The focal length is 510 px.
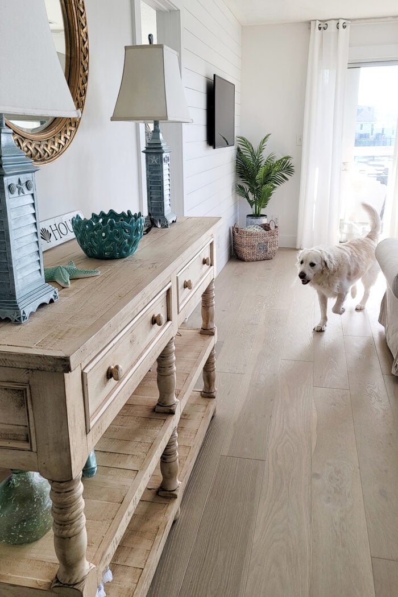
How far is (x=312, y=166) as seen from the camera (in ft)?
18.7

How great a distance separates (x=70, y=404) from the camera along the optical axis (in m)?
0.88

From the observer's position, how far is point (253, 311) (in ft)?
12.7

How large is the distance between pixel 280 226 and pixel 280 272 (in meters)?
1.33

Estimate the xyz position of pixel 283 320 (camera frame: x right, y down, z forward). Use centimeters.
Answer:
(61, 16, 368)

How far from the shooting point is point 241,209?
20.1 ft

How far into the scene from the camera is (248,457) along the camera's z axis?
2082 mm

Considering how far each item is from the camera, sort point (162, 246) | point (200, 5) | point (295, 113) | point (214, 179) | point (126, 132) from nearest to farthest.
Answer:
point (162, 246) → point (126, 132) → point (200, 5) → point (214, 179) → point (295, 113)

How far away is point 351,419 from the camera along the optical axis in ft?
7.73

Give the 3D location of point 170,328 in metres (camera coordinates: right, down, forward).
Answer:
(-0.08, 0.09, 1.49)

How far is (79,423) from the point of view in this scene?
3.02 ft

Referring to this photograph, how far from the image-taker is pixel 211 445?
2.17m

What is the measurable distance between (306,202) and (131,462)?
4.91m

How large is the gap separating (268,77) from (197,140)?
7.76ft

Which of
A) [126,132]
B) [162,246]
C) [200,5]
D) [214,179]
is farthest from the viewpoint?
[214,179]

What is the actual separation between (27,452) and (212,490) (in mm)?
1128

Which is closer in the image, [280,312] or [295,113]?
[280,312]

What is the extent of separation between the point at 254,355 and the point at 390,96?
12.9 ft

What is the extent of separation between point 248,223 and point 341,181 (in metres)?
1.22

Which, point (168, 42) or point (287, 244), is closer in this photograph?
point (168, 42)

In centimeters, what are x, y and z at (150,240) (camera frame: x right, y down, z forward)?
(-16, -20, 172)

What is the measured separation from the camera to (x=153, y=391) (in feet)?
6.01

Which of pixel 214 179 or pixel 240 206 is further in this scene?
pixel 240 206
